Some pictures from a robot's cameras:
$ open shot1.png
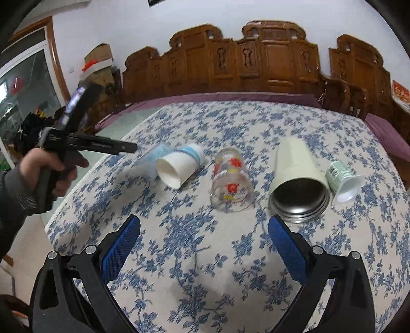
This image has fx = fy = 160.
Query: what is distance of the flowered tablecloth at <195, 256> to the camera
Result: 8.0 in
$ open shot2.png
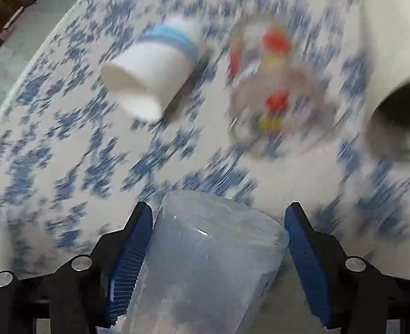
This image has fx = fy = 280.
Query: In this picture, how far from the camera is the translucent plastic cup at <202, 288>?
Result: 3.9 in
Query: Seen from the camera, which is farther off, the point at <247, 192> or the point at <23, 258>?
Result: the point at <23, 258>
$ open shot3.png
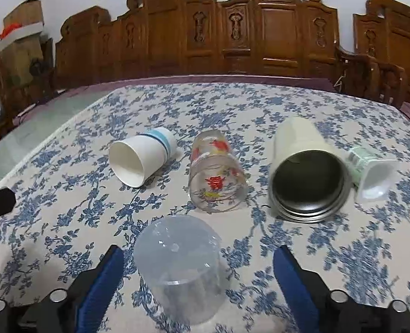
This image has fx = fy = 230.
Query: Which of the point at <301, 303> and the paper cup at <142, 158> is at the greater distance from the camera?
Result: the paper cup at <142, 158>
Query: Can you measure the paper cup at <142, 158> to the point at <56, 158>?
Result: 10.2 in
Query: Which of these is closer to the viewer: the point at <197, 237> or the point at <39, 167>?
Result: the point at <197, 237>
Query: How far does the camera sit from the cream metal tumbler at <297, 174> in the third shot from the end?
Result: 6.4 in
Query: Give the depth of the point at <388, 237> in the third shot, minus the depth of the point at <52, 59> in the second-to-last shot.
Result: -8.0 in
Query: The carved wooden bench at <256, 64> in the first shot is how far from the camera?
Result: 38.8 in
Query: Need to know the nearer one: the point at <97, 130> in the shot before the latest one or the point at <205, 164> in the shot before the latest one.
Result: the point at <205, 164> in the shot before the latest one
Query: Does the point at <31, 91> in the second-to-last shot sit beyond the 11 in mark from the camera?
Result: yes
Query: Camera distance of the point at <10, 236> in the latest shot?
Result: 9.6 in
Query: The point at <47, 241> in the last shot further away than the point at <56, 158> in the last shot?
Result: no
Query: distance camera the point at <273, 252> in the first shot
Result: 7.2 in
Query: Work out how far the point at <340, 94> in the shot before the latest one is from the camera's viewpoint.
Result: 7.9 in
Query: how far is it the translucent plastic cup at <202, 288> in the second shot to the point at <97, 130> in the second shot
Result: 8.9 in
